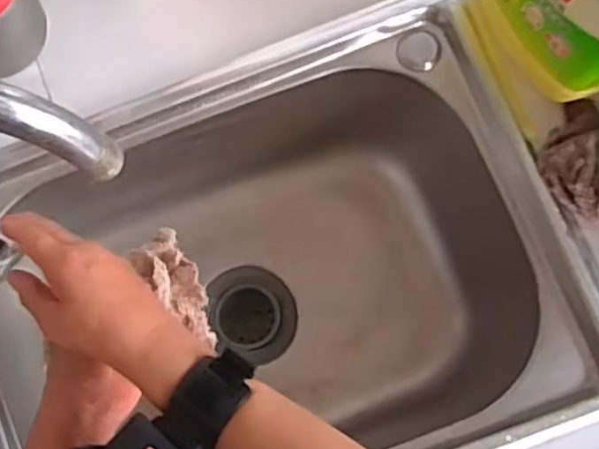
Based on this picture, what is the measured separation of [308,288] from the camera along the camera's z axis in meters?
0.812

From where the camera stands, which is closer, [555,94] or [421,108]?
[555,94]

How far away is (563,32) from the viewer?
22.28 inches

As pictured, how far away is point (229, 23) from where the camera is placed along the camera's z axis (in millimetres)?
807

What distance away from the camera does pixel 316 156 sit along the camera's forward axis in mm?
810

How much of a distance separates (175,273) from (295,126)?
339 mm

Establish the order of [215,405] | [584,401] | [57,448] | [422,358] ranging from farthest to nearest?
[422,358], [584,401], [57,448], [215,405]

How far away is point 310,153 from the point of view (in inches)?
31.85

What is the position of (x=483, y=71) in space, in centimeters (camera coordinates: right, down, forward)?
(15.2, -12.7, 65.0)

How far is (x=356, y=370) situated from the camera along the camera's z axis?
0.780 metres

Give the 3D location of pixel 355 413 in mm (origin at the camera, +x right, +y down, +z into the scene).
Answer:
(61, 205, 766)

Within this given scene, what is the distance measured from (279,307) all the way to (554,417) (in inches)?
11.98

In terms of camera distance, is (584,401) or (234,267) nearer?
(584,401)

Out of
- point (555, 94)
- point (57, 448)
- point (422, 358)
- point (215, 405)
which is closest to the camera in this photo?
point (215, 405)

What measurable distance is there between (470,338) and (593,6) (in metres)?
0.336

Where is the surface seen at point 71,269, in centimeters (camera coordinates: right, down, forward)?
(-13.5, 2.6, 40.6)

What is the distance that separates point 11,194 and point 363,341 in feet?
1.325

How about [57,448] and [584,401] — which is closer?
[57,448]

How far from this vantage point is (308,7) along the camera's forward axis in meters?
0.811

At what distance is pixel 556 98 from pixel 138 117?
0.354m

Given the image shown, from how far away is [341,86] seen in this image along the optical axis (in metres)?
0.784

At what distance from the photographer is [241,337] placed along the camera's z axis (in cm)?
82.4

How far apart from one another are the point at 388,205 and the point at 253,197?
15.0 centimetres
